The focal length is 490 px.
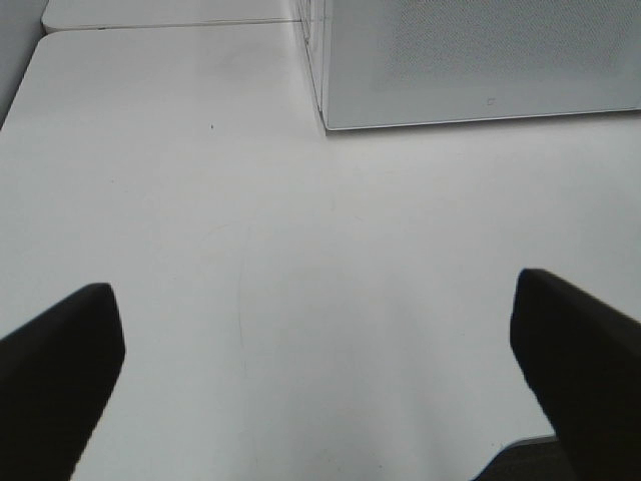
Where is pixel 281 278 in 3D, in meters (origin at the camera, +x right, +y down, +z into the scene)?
(-0.031, 0.050, 0.417)

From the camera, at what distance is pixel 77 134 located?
0.535 meters

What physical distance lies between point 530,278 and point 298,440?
0.262 m

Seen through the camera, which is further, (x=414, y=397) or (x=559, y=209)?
(x=559, y=209)

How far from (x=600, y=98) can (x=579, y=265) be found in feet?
0.701

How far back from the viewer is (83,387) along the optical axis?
4.07 inches

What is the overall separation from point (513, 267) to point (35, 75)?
583 millimetres

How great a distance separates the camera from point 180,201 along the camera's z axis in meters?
0.473

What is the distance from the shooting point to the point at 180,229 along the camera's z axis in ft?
1.475

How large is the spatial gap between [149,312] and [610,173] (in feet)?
1.497

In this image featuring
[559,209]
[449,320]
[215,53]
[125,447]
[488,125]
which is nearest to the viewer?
[125,447]

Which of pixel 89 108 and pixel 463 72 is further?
pixel 89 108

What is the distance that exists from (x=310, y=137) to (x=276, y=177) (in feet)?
0.234

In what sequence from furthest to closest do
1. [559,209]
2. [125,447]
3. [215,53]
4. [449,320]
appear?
1. [215,53]
2. [559,209]
3. [449,320]
4. [125,447]

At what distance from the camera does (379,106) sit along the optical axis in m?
0.502

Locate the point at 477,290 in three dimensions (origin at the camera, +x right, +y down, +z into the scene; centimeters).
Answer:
(13.1, 5.9, 41.1)

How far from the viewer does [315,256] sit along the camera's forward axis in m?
0.433

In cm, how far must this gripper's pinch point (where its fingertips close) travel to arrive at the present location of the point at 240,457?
24.3

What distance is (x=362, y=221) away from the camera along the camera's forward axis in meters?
0.459

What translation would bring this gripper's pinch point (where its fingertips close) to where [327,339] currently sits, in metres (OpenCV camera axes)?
(0.006, 0.061, 0.260)

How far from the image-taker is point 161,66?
622 mm

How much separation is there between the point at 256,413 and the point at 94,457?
0.106 m

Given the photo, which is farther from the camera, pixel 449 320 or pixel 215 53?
pixel 215 53

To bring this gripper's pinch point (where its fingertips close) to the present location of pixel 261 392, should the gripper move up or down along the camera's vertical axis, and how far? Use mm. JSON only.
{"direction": "down", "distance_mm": 92}

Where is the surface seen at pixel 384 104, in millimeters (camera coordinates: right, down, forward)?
(66, -116, 502)

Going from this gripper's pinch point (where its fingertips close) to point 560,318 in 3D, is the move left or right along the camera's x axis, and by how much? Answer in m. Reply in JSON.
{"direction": "right", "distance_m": 0.050}

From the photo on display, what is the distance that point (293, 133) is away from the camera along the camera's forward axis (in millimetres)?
541
